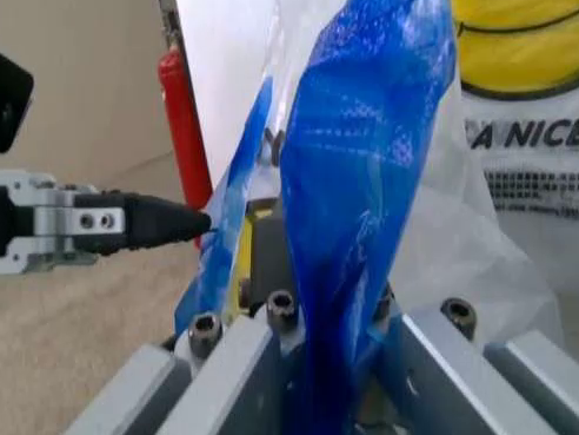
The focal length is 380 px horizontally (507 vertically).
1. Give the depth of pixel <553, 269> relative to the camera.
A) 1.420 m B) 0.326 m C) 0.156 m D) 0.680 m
B) 0.326 m
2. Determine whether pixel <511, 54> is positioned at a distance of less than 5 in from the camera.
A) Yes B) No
B) No
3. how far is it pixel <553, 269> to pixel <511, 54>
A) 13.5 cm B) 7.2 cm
A) 13.5 cm
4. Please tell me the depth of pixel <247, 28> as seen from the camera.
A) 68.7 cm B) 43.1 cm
A) 68.7 cm
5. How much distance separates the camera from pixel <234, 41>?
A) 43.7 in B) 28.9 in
B) 28.9 in
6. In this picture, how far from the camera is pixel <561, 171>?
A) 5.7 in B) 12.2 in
B) 12.2 in
